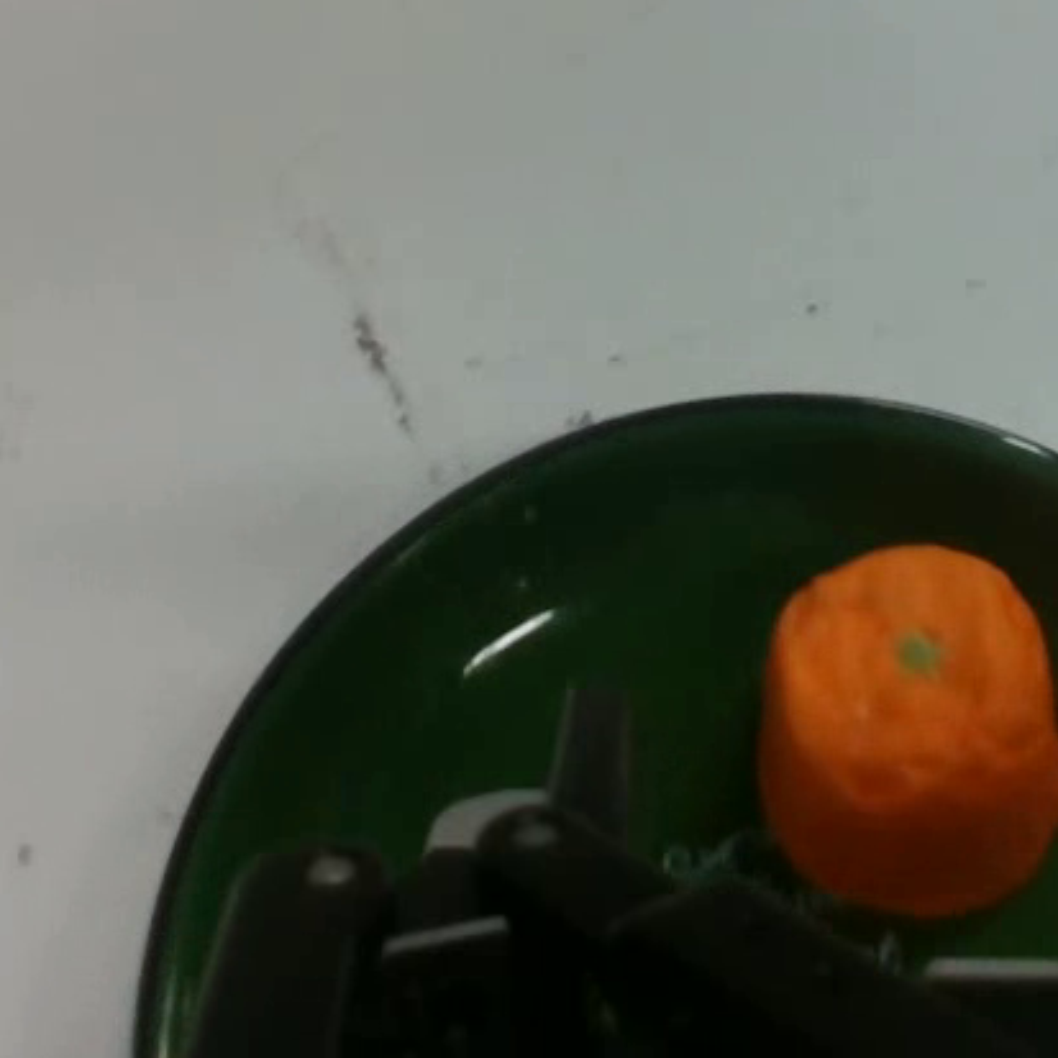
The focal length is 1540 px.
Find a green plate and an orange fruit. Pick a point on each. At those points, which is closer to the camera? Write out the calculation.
Green plate: pixel (634, 557), depth ≈ 32.4 cm
Orange fruit: pixel (910, 744), depth ≈ 26.2 cm
Comparison: 26.2 < 32.4
Closer to the camera: orange fruit
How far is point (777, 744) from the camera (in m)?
0.28
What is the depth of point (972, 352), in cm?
36.1
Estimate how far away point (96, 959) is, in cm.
30.8
